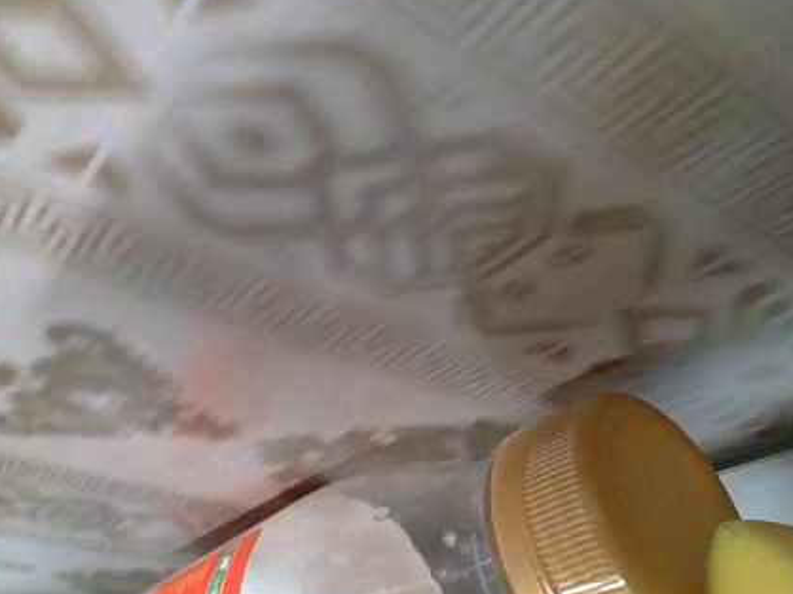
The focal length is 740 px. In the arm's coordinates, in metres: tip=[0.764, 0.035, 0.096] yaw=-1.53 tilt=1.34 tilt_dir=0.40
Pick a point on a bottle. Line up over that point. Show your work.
Bottle: at (511, 593)
Going straight down, the gripper lands at: (485, 592)
Offset right in the image: about 0.004 m
Offset up in the image: about 0.000 m
Image right, in the arm's axes = (cos(yaw), sin(yaw)) = (cos(-1.53), sin(-1.53)) = (0.041, -0.999)
Image up, in the arm's axes = (-sin(yaw), cos(yaw)) = (0.999, 0.041)
Move = offset right * image right + offset up * image up = 0.004 * (0.041, -0.999) + 0.000 * (0.999, 0.041) = (0.000, -0.004) m
Goal = tip + move = (0.764, 0.035) + (0.000, -0.004) = (0.764, 0.031) m
Distance to move = sqrt(0.000^2 + (-0.004)^2) = 0.004 m
Lined up to begin with (within 0.02 m)? 0.004 < 0.02, so yes
